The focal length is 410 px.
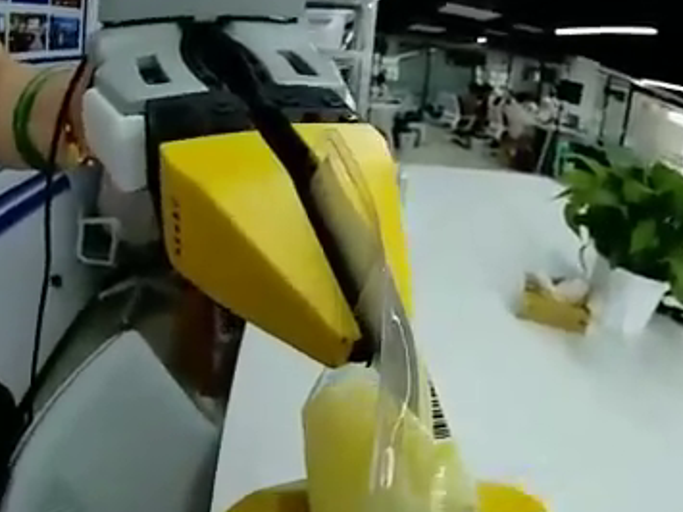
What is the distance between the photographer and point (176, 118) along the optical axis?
0.079m

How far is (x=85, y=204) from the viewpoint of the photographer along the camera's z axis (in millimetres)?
1738

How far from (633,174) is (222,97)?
0.684 metres

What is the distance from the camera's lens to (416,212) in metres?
1.148

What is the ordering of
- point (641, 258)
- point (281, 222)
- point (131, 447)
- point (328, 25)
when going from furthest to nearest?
point (328, 25)
point (641, 258)
point (131, 447)
point (281, 222)

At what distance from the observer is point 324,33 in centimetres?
205.8

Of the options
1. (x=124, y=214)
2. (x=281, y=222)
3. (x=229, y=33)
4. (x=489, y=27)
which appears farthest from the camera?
(x=489, y=27)

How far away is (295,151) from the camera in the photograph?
81 millimetres

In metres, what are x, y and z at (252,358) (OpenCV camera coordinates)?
(-0.127, 0.142, 0.553)

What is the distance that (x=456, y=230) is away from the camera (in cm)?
104.1

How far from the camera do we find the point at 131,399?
333 millimetres

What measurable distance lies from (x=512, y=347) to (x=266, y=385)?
376 mm

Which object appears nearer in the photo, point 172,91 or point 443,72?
point 172,91

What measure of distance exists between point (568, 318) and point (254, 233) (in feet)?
2.259

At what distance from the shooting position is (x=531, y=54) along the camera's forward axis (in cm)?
528.6

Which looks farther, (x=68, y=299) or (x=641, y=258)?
(x=68, y=299)

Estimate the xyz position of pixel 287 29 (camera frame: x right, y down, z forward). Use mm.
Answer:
(-22, -84, 133)

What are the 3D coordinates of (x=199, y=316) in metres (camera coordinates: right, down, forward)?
(-0.559, 0.223, 1.506)

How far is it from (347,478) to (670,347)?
31.43 inches

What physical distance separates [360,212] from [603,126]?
261.45 inches

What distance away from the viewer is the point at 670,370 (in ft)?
1.669

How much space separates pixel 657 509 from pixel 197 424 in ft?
1.779

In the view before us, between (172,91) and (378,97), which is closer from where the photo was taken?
(172,91)
